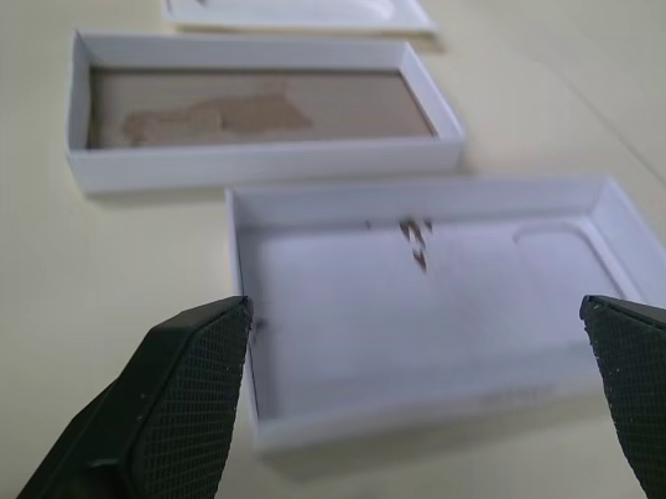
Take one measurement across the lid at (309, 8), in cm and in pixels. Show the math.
Physical span ≈ 16.9 cm
Edges: (165, 8), (421, 8)
Span in pixels = 421 − 165 = 256 px
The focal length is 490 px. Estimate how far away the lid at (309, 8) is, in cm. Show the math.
Distance from the camera = focal length × physical span ÷ span in pixels = 490 × 16.9 ÷ 256 = 32.3 cm
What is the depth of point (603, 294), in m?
0.206
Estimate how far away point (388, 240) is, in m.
0.207
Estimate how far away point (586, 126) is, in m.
0.284
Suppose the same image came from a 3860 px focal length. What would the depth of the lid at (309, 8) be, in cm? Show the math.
Distance from the camera = focal length × physical span ÷ span in pixels = 3860 × 16.9 ÷ 256 = 254.8 cm
